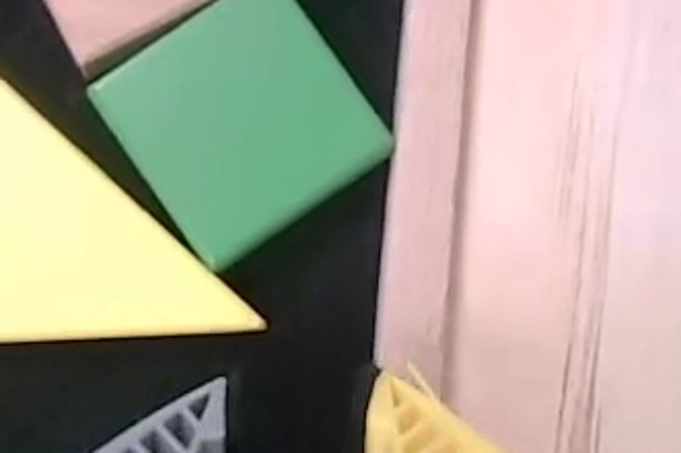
> Does the width of the green square exceed 5 cm?
No
> I'm wondering how far the square wooden tray at 675,256 is from the green square at 237,114.
7.8 cm
